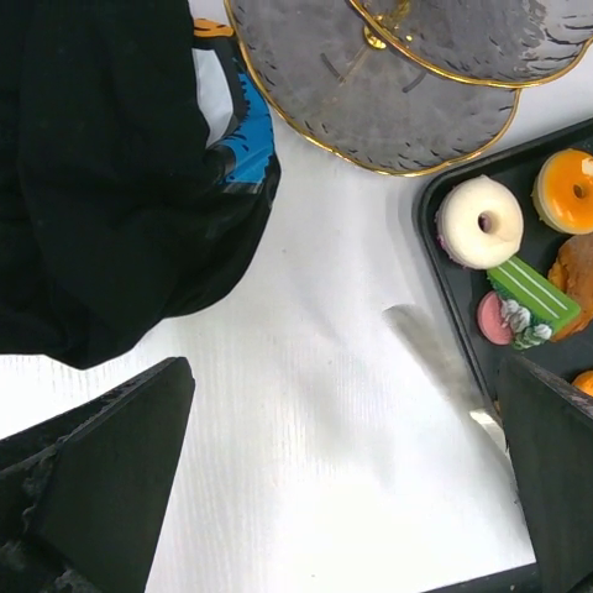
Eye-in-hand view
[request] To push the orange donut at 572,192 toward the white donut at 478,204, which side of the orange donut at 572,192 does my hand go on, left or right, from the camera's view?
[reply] right
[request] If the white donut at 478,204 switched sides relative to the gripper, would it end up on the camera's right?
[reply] no
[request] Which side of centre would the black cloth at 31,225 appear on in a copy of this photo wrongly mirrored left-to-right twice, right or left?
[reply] left
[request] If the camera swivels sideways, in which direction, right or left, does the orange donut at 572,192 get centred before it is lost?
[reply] right
